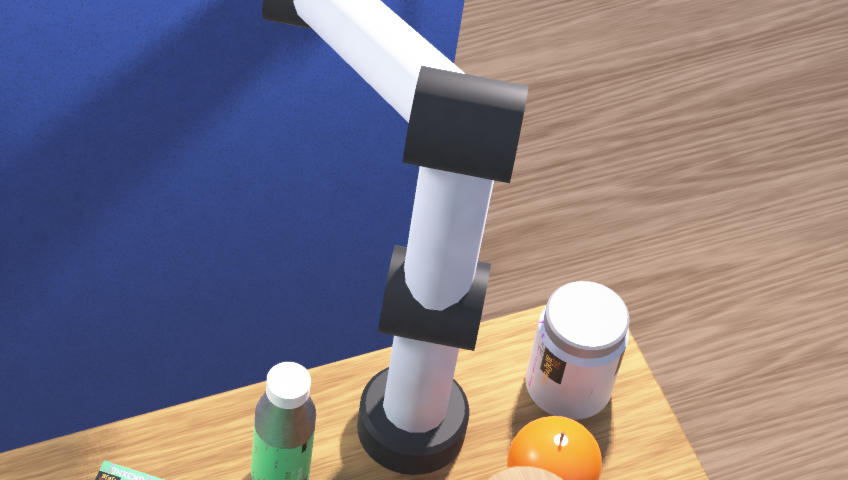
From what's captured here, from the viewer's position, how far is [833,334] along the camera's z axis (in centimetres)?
246.5

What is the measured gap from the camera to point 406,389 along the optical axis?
5.032ft

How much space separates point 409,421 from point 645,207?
40.91 inches

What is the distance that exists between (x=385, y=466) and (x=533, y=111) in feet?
3.604

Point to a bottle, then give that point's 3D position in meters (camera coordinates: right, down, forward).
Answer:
[284,426], at (-0.096, 0.128, 1.484)

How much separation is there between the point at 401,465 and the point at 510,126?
0.372 m

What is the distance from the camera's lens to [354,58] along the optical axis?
4.746 feet

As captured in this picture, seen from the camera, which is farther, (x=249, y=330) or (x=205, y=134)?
(x=249, y=330)

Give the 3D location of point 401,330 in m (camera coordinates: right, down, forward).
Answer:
(-0.015, 0.061, 1.464)

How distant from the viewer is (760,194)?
8.469 ft

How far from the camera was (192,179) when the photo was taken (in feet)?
6.387

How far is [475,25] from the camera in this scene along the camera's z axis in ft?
8.866

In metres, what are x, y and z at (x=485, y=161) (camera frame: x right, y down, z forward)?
(0.037, -0.048, 1.306)

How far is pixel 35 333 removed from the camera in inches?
80.35

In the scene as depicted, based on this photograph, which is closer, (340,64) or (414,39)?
(414,39)

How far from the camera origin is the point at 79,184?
74.45 inches

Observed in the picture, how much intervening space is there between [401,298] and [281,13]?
0.841 feet

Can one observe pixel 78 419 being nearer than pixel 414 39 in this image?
No
